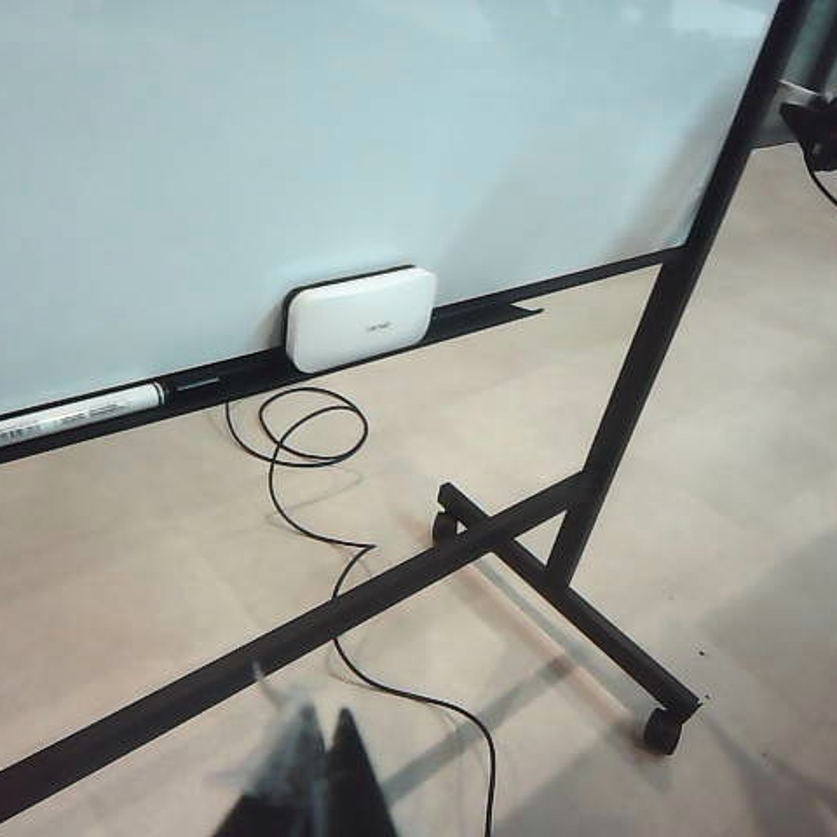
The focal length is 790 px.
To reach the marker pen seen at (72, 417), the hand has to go left.
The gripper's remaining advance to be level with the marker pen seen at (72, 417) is 13.9in.
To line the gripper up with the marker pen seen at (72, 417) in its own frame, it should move 7.5in left and 5.9in down.
